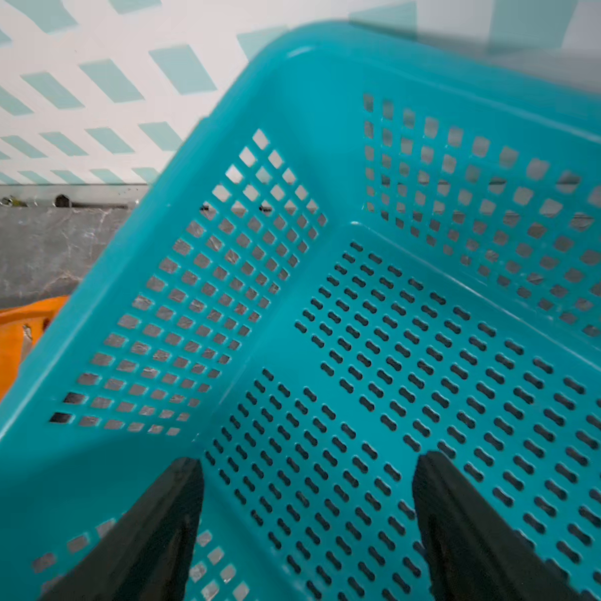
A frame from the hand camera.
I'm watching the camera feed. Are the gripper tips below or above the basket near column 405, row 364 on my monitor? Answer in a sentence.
The gripper tips appear below the basket near column 405, row 364 in the image.

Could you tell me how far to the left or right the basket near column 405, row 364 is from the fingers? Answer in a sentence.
Lining my fingers up with the basket near column 405, row 364 takes a sideways move of 0.057 m to the right.

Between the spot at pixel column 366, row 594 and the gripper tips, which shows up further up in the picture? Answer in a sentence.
The gripper tips are further up in the picture.

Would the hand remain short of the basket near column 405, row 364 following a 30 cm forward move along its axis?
no

